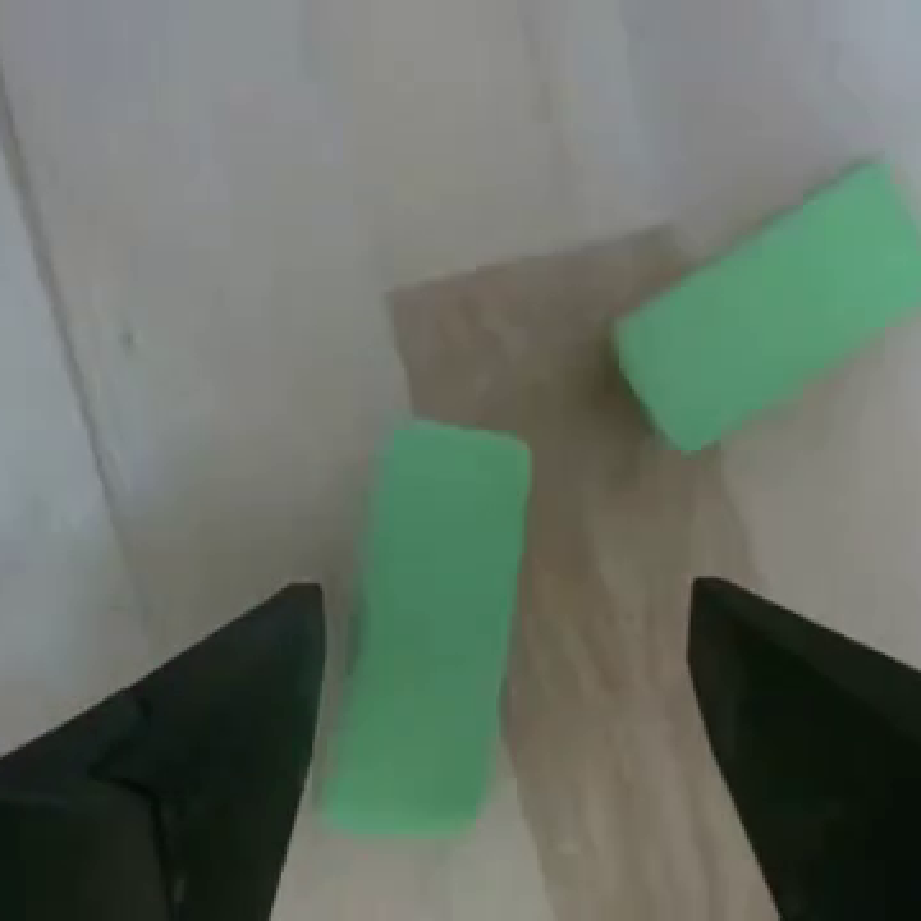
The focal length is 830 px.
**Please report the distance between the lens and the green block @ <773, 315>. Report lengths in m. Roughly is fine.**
0.12 m

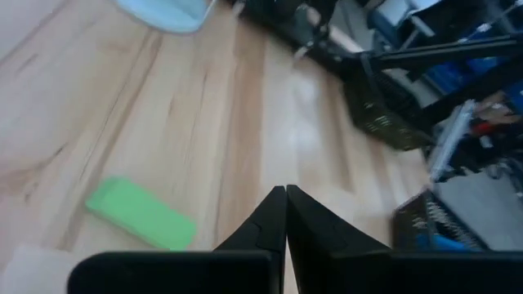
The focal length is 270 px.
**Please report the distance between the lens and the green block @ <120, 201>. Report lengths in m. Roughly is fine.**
0.15 m

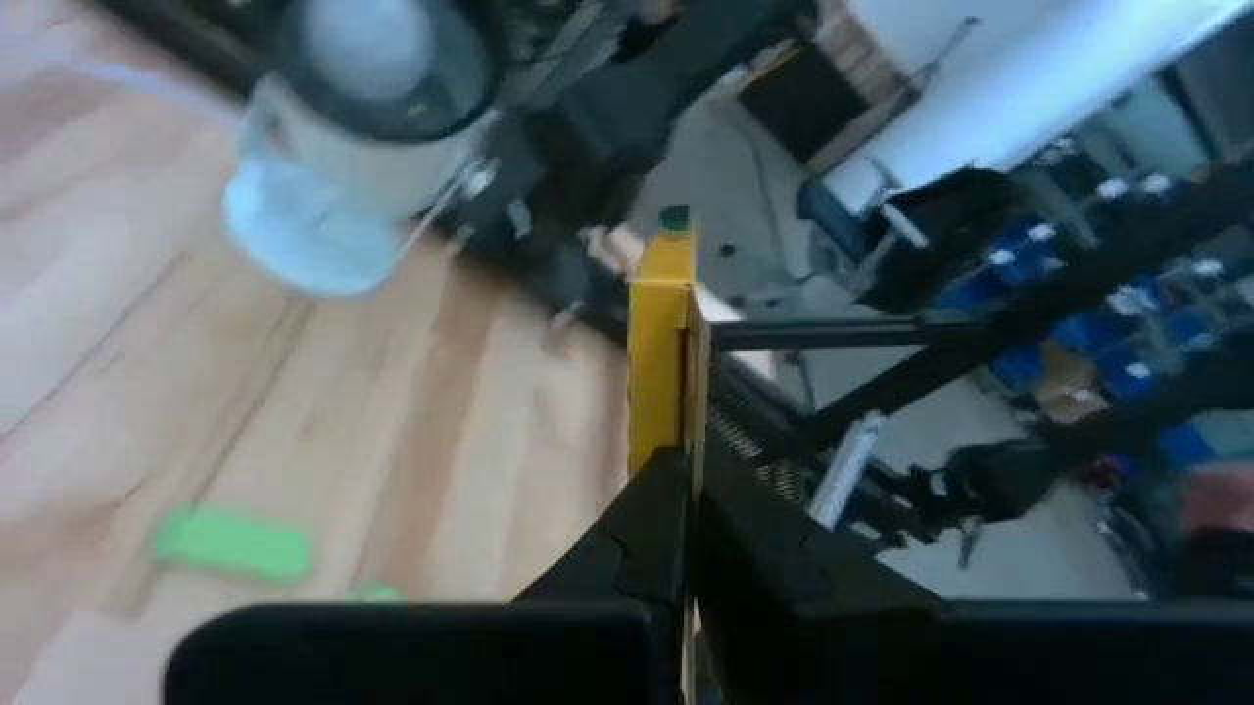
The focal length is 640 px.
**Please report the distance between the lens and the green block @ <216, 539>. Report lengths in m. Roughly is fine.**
0.28 m

